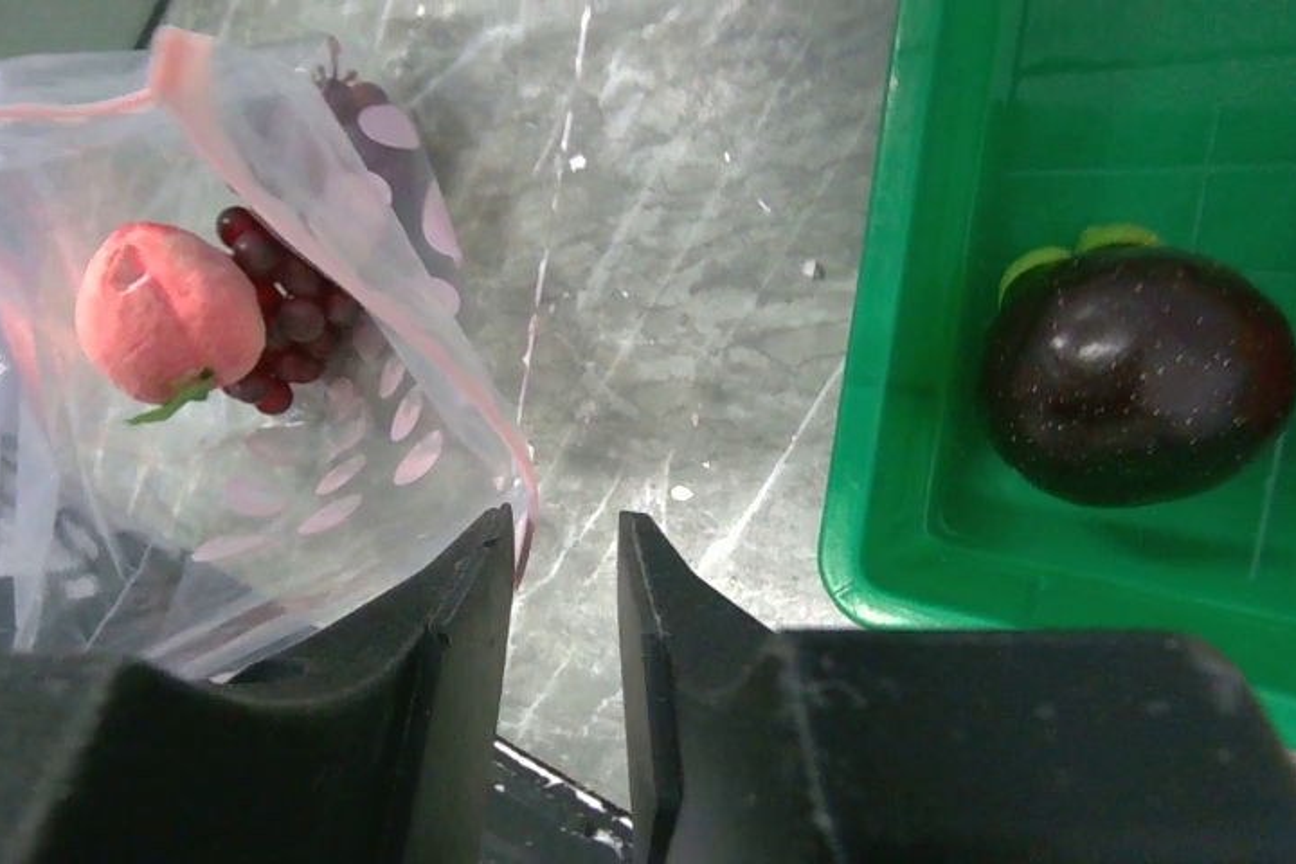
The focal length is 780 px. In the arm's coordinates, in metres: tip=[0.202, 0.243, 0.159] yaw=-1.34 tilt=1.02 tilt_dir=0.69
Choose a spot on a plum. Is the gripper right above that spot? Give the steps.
Plum: at (1142, 369)
Going straight down, the gripper lands at: (832, 483)
Offset right in the image ~ 0.089 m
Offset up in the image ~ 0.032 m
Image right, in the arm's axes = (cos(yaw), sin(yaw)) = (cos(-1.34), sin(-1.34)) = (0.229, -0.973)
Image up, in the arm's axes = (-sin(yaw), cos(yaw)) = (0.973, 0.229)
Move = offset right * image right + offset up * image up = 0.089 * (0.229, -0.973) + 0.032 * (0.973, 0.229) = (0.052, -0.079) m
Goal = tip + move = (0.202, 0.243) + (0.052, -0.079) = (0.254, 0.164) m
Length of the move = sqrt(0.052**2 + (-0.079)**2) = 0.095 m
Lined up (within 0.02 m)? 0.095 >= 0.02, so no
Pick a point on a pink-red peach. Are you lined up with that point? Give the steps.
Pink-red peach: at (166, 310)
Going straight down, the gripper lands at: (832, 483)
Offset right in the image ~ -0.231 m
Offset up in the image ~ 0.065 m
Image right, in the arm's axes = (cos(yaw), sin(yaw)) = (cos(-1.34), sin(-1.34)) = (0.229, -0.973)
Image up, in the arm's axes = (-sin(yaw), cos(yaw)) = (0.973, 0.229)
Move = offset right * image right + offset up * image up = -0.231 * (0.229, -0.973) + 0.065 * (0.973, 0.229) = (0.010, 0.240) m
Goal = tip + move = (0.202, 0.243) + (0.010, 0.240) = (0.212, 0.483) m
Length of the move = sqrt(0.010**2 + 0.240**2) = 0.240 m
Lined up (within 0.02 m)? 0.240 >= 0.02, so no
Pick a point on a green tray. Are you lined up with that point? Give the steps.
Green tray: at (1084, 112)
Going straight down, the gripper lands at: (832, 483)
Offset right in the image ~ 0.074 m
Offset up in the image ~ 0.109 m
Image right, in the arm's axes = (cos(yaw), sin(yaw)) = (cos(-1.34), sin(-1.34)) = (0.229, -0.973)
Image up, in the arm's axes = (-sin(yaw), cos(yaw)) = (0.973, 0.229)
Move = offset right * image right + offset up * image up = 0.074 * (0.229, -0.973) + 0.109 * (0.973, 0.229) = (0.123, -0.047) m
Goal = tip + move = (0.202, 0.243) + (0.123, -0.047) = (0.325, 0.196) m
Length of the move = sqrt(0.123**2 + (-0.047)**2) = 0.132 m
Lined up (within 0.02 m)? 0.132 >= 0.02, so no
